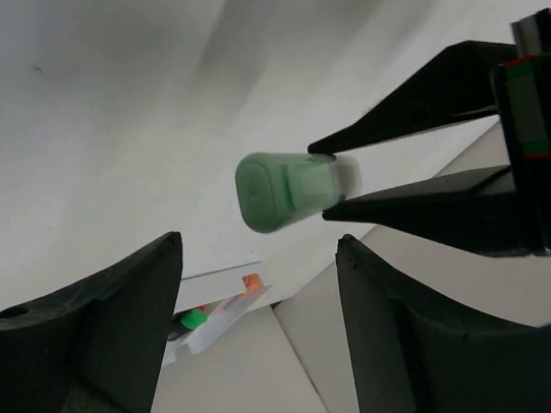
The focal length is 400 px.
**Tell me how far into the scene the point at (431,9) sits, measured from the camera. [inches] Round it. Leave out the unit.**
11

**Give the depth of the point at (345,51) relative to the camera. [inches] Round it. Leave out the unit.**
11

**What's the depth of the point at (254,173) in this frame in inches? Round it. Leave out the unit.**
5

